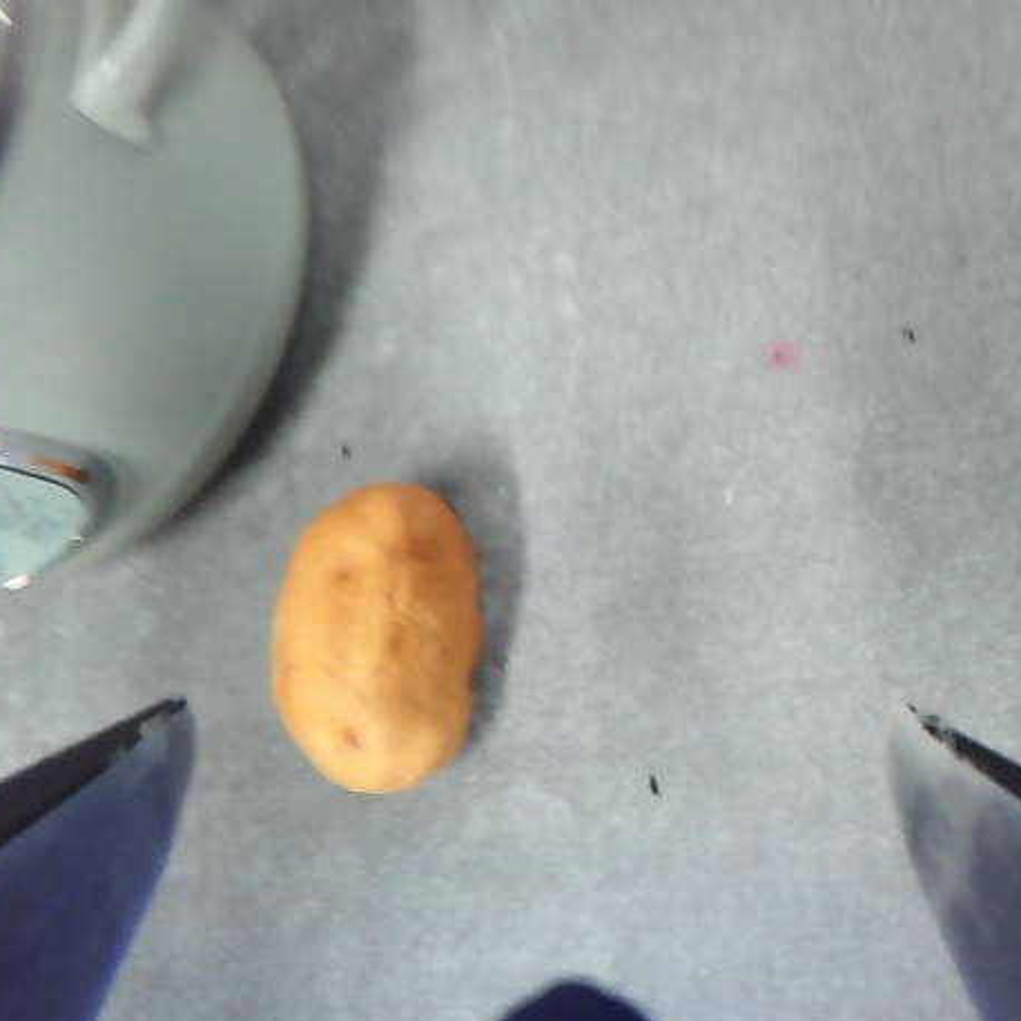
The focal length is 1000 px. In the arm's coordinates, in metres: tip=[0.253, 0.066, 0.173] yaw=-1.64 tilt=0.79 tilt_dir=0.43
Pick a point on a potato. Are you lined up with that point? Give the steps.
Potato: at (377, 634)
Spot straight below the gripper: (819, 791)
Error right in the picture ≈ -0.111 m
Error up in the picture ≈ 0.042 m
Picture right, in the arm's axes = (cos(yaw), sin(yaw)) = (cos(-1.64), sin(-1.64)) = (-0.069, -0.998)
Picture up, in the arm's axes = (-sin(yaw), cos(yaw)) = (0.998, -0.069)
Move = error right × picture right + error up × picture up = -0.111 × (-0.069, -0.998) + 0.042 × (0.998, -0.069) = (0.050, 0.108) m
Target = tip + move = (0.253, 0.066) + (0.050, 0.108) = (0.303, 0.174) m
Distance to move = √(0.050² + 0.108²) = 0.119 m
Lined up (within 0.02 m)? 0.119 ≥ 0.02, so no
